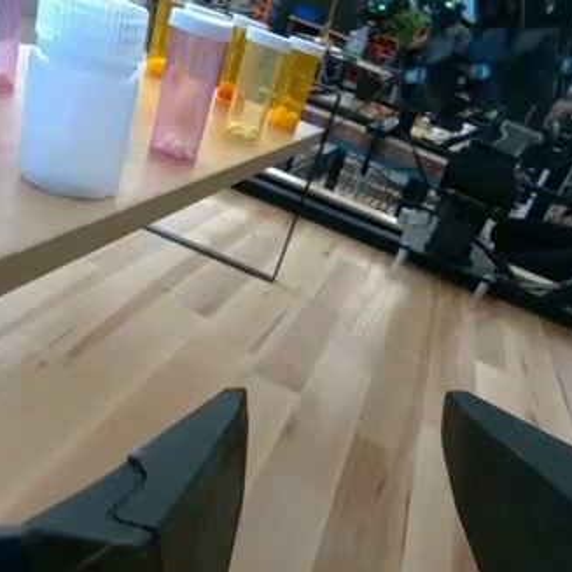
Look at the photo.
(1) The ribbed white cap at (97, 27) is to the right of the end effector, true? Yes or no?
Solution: No
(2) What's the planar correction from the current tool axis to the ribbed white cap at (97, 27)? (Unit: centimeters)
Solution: Left by 7.1 centimeters, up by 8.0 centimeters
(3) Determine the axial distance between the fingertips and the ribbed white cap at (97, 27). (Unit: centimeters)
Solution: 8.7 centimeters
